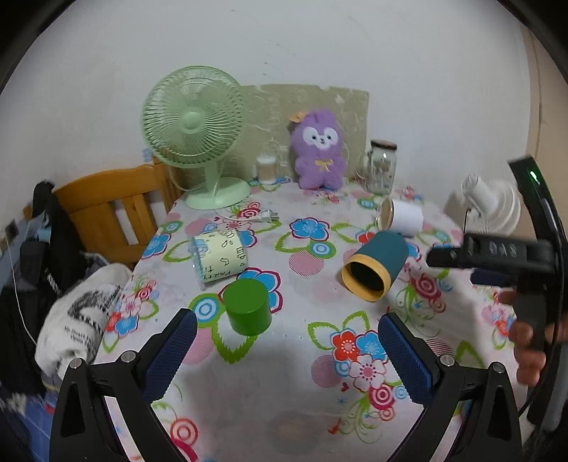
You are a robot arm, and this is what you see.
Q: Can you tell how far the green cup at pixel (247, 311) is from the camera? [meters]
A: Around 0.211 m.
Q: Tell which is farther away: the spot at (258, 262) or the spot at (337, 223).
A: The spot at (337, 223).
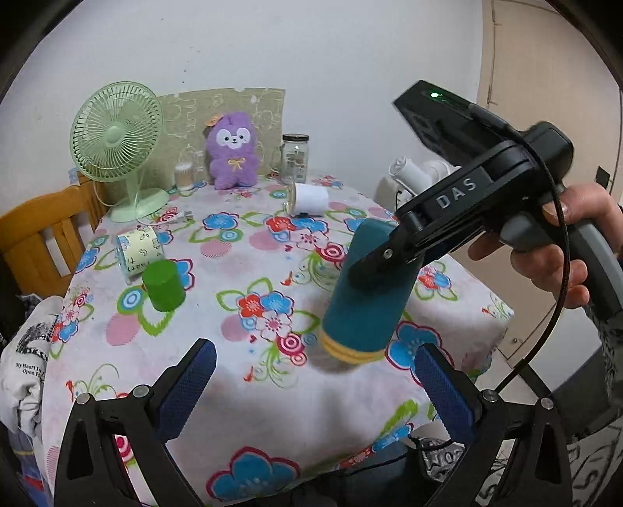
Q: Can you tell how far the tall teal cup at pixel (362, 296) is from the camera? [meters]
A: Around 0.164 m.
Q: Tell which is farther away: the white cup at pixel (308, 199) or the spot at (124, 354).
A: The white cup at pixel (308, 199).
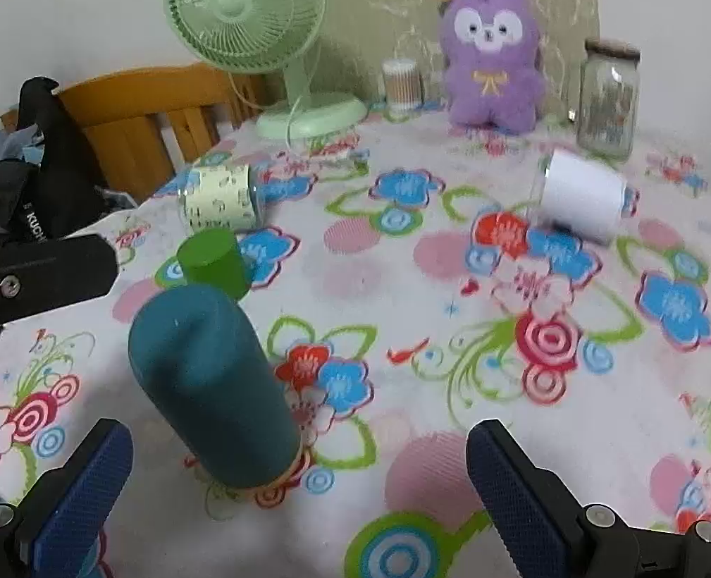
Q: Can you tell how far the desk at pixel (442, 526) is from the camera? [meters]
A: Around 0.192 m.
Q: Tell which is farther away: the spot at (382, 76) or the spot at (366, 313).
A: The spot at (382, 76).
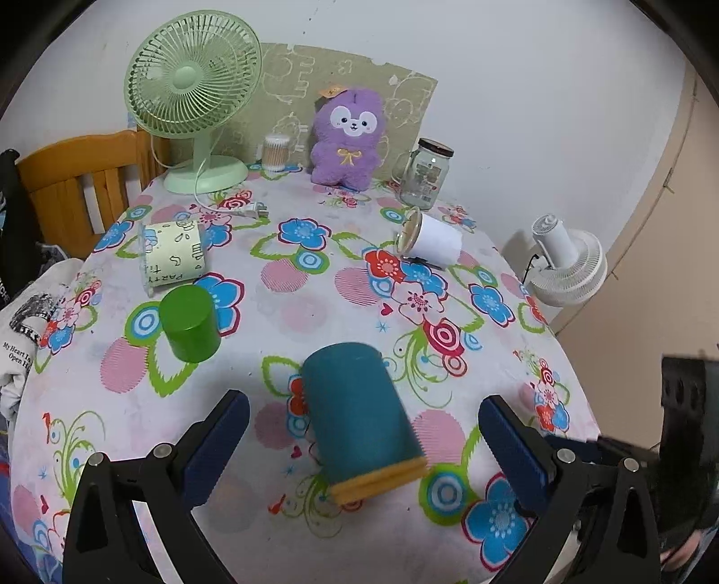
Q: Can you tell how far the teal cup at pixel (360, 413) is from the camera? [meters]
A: Around 0.160 m.
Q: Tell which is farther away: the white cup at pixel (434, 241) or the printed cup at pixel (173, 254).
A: The white cup.
